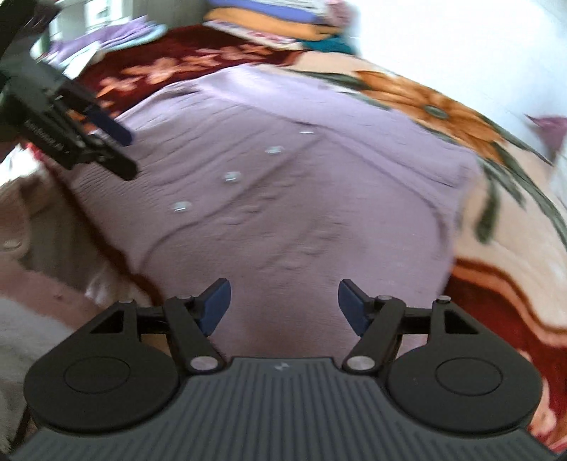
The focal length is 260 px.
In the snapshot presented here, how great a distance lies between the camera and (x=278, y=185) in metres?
0.27

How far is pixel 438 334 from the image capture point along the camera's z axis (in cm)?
6.2

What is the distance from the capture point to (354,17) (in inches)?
30.80

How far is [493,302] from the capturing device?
227 mm

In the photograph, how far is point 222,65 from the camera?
553 millimetres

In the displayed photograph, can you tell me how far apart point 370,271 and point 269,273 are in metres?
0.09

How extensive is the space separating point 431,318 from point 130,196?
0.26 meters

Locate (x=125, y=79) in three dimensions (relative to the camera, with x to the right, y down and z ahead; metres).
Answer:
(-0.327, -0.298, 0.420)

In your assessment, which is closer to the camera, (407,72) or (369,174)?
(369,174)

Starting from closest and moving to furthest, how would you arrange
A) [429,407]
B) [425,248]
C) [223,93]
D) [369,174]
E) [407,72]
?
[429,407], [425,248], [369,174], [223,93], [407,72]

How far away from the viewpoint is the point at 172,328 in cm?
6.9

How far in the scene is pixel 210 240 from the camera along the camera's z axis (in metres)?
0.21

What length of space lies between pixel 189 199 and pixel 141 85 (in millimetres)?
353

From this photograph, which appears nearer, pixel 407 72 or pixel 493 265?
pixel 493 265

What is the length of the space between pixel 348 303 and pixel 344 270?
10.6cm

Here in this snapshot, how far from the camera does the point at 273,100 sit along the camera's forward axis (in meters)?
0.39

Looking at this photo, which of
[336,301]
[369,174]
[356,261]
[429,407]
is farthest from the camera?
[369,174]

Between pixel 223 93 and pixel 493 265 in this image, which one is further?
pixel 223 93

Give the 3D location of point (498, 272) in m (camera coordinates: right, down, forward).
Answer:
(0.269, 0.062, 0.245)

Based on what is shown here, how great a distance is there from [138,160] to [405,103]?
0.66m

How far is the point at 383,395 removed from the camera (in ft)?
0.14

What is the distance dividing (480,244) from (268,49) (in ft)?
2.67

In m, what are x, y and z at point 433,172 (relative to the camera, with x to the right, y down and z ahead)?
(0.206, -0.069, 0.317)
